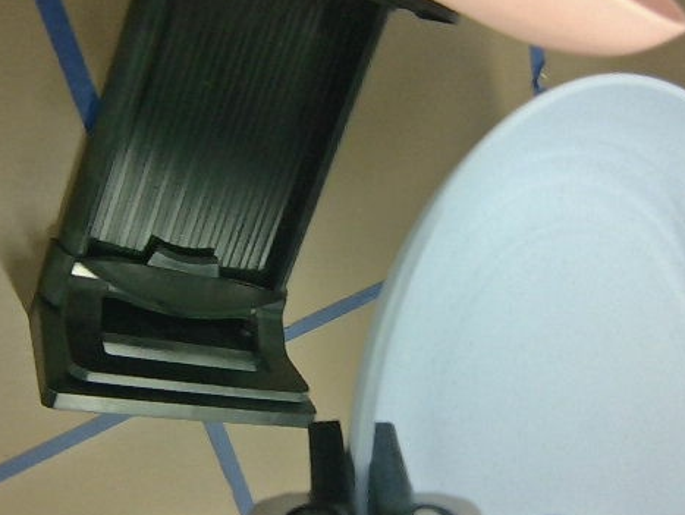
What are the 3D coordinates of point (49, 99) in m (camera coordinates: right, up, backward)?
(-0.129, 0.070, -0.288)

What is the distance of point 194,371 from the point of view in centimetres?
30.1

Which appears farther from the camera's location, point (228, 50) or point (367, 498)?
point (228, 50)

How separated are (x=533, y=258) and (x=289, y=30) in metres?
0.177

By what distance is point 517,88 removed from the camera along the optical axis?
0.410m

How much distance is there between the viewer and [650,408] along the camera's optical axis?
0.248 m

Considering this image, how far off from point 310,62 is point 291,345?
0.164 meters

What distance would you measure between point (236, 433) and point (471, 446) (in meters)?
0.232

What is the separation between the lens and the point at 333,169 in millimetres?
370

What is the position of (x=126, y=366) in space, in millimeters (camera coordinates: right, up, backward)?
(-91, -46, -283)

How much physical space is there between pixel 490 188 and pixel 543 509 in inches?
4.13

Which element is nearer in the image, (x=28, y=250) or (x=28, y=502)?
(x=28, y=250)

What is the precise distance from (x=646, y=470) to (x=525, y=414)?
0.239ft

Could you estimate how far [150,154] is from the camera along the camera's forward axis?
309 millimetres

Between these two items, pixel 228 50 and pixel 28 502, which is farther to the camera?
pixel 28 502

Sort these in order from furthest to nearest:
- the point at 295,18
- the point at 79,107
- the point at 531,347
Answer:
1. the point at 295,18
2. the point at 79,107
3. the point at 531,347

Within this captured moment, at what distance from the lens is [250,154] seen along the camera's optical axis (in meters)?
0.330

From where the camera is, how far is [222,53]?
0.307m

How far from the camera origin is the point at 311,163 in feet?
1.133

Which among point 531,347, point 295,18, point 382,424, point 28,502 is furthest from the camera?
point 28,502

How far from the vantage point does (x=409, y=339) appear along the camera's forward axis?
0.589ft

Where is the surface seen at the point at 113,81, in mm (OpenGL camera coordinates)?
(-102, 78, -292)

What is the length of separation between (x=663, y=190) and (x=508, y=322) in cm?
6.5
